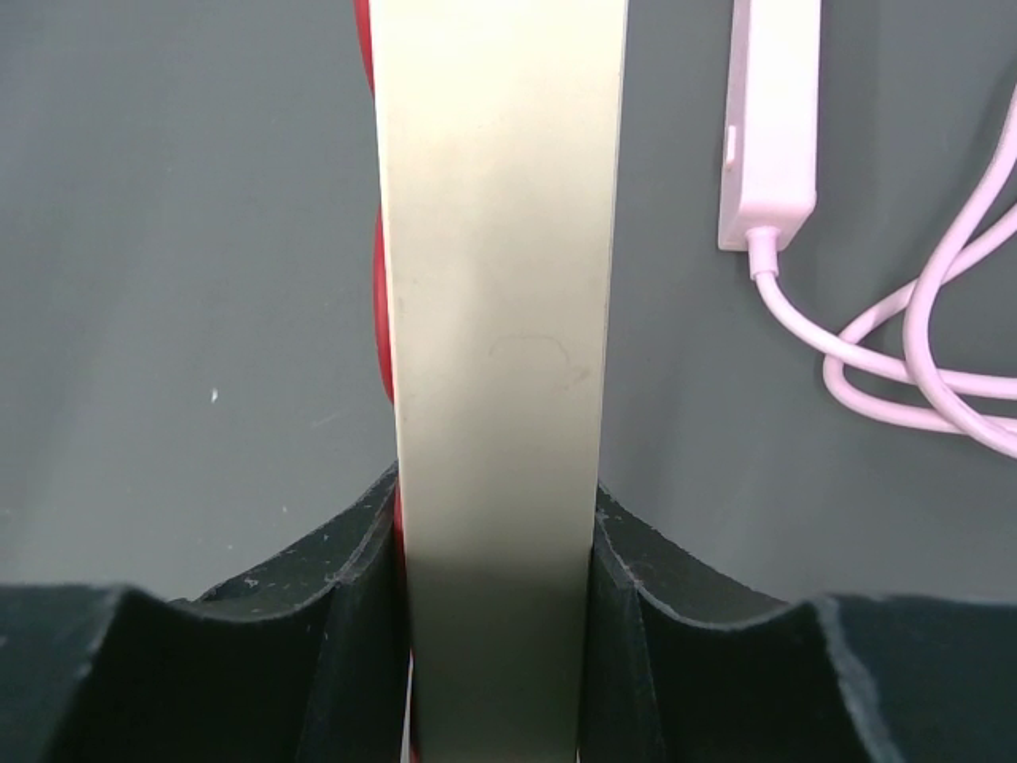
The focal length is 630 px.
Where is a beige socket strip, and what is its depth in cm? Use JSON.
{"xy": [499, 91], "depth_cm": 7.3}
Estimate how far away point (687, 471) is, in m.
0.254
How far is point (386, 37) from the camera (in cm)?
7.0
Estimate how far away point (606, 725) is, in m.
0.087
